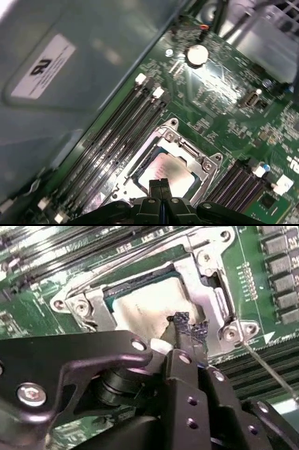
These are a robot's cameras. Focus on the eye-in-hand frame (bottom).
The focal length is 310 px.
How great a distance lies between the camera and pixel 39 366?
8.0 cm

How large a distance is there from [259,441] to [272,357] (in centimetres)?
11.2

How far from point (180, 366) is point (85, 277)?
0.262ft

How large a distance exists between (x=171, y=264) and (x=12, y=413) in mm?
115

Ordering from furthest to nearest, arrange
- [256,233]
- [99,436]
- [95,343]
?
[256,233], [95,343], [99,436]

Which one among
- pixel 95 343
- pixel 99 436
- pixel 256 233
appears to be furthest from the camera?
pixel 256 233

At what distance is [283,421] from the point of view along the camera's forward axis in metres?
0.114

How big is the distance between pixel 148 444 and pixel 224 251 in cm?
11.6

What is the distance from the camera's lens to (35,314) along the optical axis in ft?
0.583

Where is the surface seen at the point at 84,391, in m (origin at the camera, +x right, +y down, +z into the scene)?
(-0.022, 0.018, 0.108)

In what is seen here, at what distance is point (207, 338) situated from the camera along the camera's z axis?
17.6 centimetres

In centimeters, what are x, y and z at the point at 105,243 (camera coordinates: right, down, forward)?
(-2.1, -4.6, 15.7)

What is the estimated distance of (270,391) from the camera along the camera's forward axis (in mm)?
200

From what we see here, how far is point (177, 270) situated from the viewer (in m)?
0.157

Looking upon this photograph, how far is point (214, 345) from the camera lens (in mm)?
181

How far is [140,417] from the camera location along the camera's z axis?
0.085 metres

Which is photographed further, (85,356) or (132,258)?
(132,258)

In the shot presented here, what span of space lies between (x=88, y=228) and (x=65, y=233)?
1.1cm

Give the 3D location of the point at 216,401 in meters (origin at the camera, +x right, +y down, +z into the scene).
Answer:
(0.023, 0.021, 0.104)

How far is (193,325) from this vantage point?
0.527ft

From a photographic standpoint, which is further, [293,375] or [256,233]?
[293,375]

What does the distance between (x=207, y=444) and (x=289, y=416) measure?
152mm
